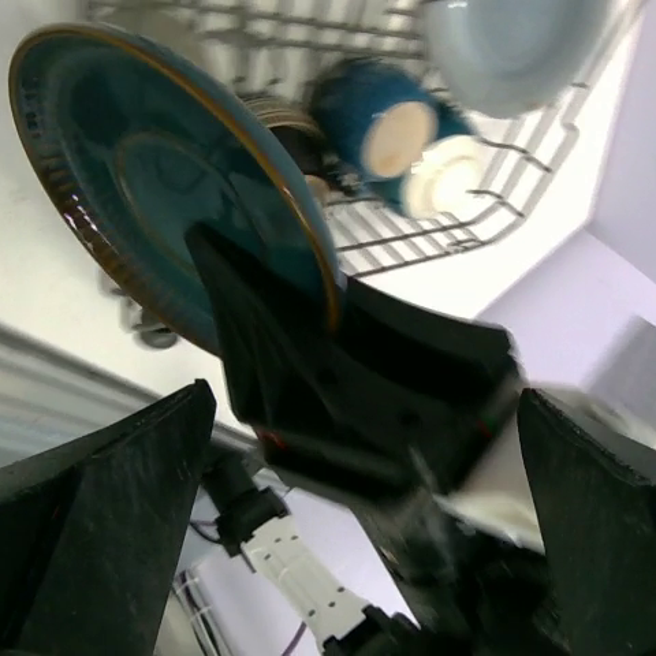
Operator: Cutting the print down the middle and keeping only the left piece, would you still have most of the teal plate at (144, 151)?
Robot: Yes
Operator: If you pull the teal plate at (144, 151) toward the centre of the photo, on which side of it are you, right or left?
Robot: Right
